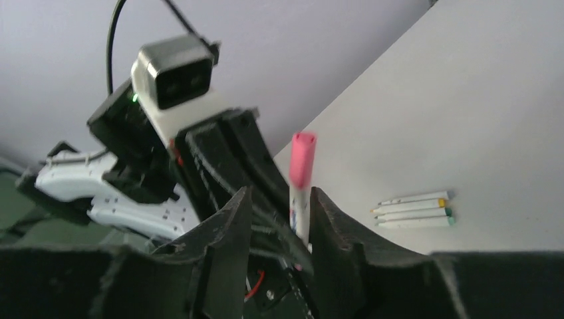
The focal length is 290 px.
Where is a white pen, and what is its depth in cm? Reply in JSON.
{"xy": [435, 203], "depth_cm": 40.8}
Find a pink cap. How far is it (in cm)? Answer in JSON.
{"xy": [304, 139], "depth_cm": 14.0}
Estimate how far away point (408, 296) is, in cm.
4.2
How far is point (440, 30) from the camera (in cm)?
63.8
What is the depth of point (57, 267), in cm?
3.3
